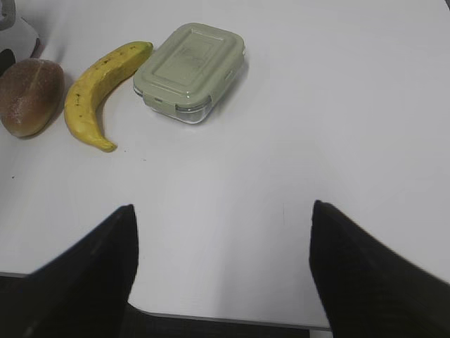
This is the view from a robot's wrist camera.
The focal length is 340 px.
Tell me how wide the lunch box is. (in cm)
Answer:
14.0
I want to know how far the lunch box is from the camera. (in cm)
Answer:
41.7
